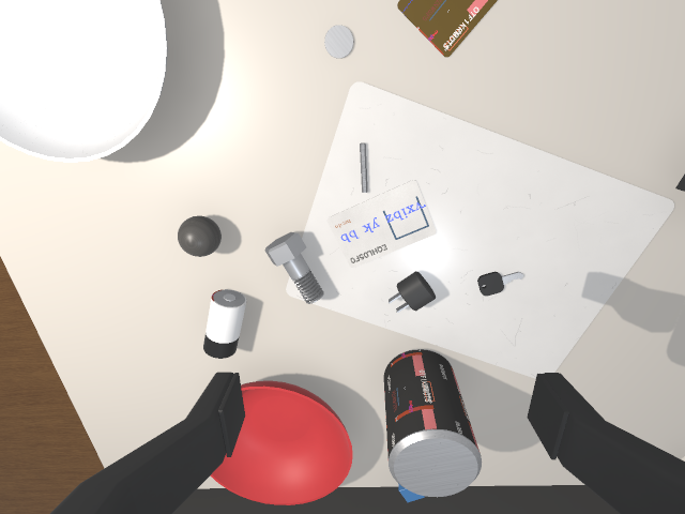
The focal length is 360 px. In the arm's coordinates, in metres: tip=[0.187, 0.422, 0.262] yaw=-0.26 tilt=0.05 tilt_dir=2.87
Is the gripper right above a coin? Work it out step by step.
Coin: pixel (338, 41)
Spot straight below the gripper: (374, 206)
Offset right in the image ≈ -0.030 m
Offset up in the image ≈ 0.129 m
Image right, in the arm's axes = (cos(yaw), sin(yaw)) = (cos(-0.26), sin(-0.26)) = (0.966, -0.257)
Image up, in the arm's axes = (-sin(yaw), cos(yaw)) = (0.257, 0.966)
Move = offset right × image right + offset up × image up = -0.030 × (0.966, -0.257) + 0.129 × (0.257, 0.966) = (0.004, 0.132) m
Target = tip + move = (0.187, 0.422) + (0.004, 0.132) = (0.191, 0.554) m
Distance to move = √(0.004² + 0.132²) = 0.132 m
Lined up (within 0.02 m)? 0.132 ≥ 0.02, so no
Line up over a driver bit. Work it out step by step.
Driver bit: pixel (363, 167)
Spot straight below the gripper: (374, 206)
Offset right in the image ≈ -0.010 m
Offset up in the image ≈ 0.035 m
Image right, in the arm's axes = (cos(yaw), sin(yaw)) = (cos(-0.26), sin(-0.26)) = (0.966, -0.257)
Image up, in the arm's axes = (-sin(yaw), cos(yaw)) = (0.257, 0.966)
Move = offset right × image right + offset up × image up = -0.010 × (0.966, -0.257) + 0.035 × (0.257, 0.966) = (-0.001, 0.036) m
Target = tip + move = (0.187, 0.422) + (-0.001, 0.036) = (0.186, 0.458) m
Distance to move = √((-0.001)² + 0.036²) = 0.036 m
Lined up before the move (within 0.02 m)? 0.036 ≥ 0.02, so no
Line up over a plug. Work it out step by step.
Plug: pixel (413, 292)
Spot straight below the gripper: (374, 206)
Offset right in the image ≈ 0.035 m
Offset up in the image ≈ -0.072 m
Image right, in the arm's axes = (cos(yaw), sin(yaw)) = (cos(-0.26), sin(-0.26)) = (0.966, -0.257)
Image up, in the arm's axes = (-sin(yaw), cos(yaw)) = (0.257, 0.966)
Move = offset right × image right + offset up × image up = 0.035 × (0.966, -0.257) + (-0.072) × (0.257, 0.966) = (0.015, -0.079) m
Target = tip + move = (0.187, 0.422) + (0.015, -0.079) = (0.202, 0.343) m
Distance to move = √(0.015² + (-0.079)²) = 0.080 m
Lined up before the move (within 0.02 m)? 0.080 ≥ 0.02, so no
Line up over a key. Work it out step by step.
Key: pixel (496, 282)
Spot straight below the gripper: (374, 206)
Offset right in the image ≈ 0.113 m
Offset up in the image ≈ -0.071 m
Image right, in the arm's axes = (cos(yaw), sin(yaw)) = (cos(-0.26), sin(-0.26)) = (0.966, -0.257)
Image up, in the arm's axes = (-sin(yaw), cos(yaw)) = (0.257, 0.966)
Move = offset right × image right + offset up × image up = 0.113 × (0.966, -0.257) + (-0.071) × (0.257, 0.966) = (0.091, -0.098) m
Target = tip + move = (0.187, 0.422) + (0.091, -0.098) = (0.278, 0.324) m
Distance to move = √(0.091² + (-0.098)²) = 0.134 m
Lined up before the move (within 0.02 m)? 0.134 ≥ 0.02, so no
